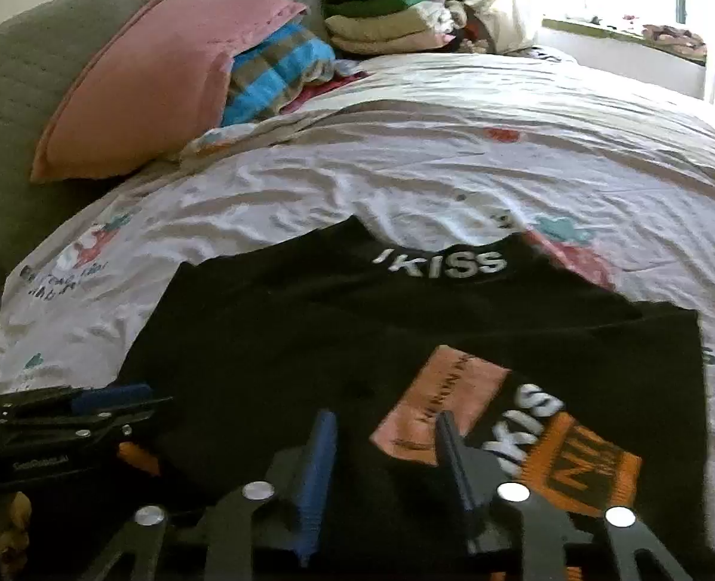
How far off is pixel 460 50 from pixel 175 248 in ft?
5.445

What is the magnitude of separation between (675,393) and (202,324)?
308mm

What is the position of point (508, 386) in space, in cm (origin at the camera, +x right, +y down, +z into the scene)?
(7.5, 4.7, 16.8)

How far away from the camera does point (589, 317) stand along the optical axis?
0.649ft

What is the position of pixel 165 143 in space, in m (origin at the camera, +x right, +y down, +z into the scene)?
(-0.341, -0.267, 0.548)

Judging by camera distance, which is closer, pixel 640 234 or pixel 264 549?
pixel 264 549

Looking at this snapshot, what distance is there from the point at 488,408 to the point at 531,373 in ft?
0.121

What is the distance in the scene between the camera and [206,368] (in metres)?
0.208

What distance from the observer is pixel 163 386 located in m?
0.202

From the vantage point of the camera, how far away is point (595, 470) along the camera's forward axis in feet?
0.392

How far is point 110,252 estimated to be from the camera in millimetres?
406

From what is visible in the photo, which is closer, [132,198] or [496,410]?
[496,410]

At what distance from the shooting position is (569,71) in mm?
955

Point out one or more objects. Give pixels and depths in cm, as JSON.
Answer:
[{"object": "bed", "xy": [508, 177], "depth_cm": 35.7}, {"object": "pillow", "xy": [149, 88], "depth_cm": 50.1}, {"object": "garment", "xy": [387, 344], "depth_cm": 20.8}]

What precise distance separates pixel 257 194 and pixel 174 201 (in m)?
0.147

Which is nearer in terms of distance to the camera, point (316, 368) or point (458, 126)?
point (316, 368)

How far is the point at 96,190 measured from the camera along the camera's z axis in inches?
24.18

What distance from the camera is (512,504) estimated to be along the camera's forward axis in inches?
2.56
